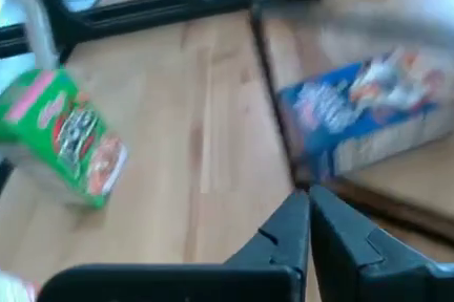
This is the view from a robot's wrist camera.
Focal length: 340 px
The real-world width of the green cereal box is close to 3.1 inches.
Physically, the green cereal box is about 4.9 inches in length.
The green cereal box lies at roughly 10.6 inches from the camera.
